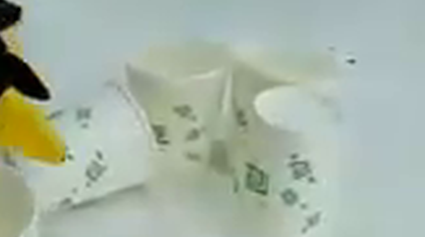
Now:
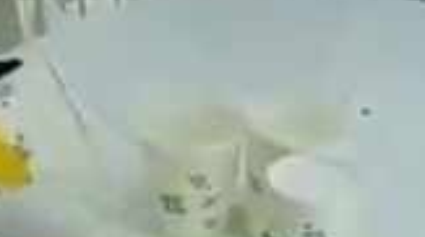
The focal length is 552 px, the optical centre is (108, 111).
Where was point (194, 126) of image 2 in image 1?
[180, 56]
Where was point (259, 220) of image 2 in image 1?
[242, 153]
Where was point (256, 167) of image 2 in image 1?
[242, 99]
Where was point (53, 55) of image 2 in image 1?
out of view
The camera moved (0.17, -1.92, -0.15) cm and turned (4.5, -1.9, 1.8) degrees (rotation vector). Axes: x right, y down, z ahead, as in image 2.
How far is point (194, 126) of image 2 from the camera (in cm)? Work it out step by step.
Match in image 1: (180, 56)
Lens distortion: small
Corrected for the turn = (180, 56) rotated by (-4.5, 1.9, -1.8) degrees = (197, 97)
Shift in y = 97 - 126 = -29 px
Pixels from centre = 97 - 111 = -14 px
Depth = (focal length * move down - pixels from centre * move ahead) / shift = (552 * (-1.92) - (-14) * (-0.15)) / (-29) = (-1059.84 - 2.1) / (-29) = -1061.94 / (-29) = 36.6 cm
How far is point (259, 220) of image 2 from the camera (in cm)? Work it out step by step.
Match in image 1: (242, 153)
Lens distortion: too large to triangulate
Depth: about 30.4 cm
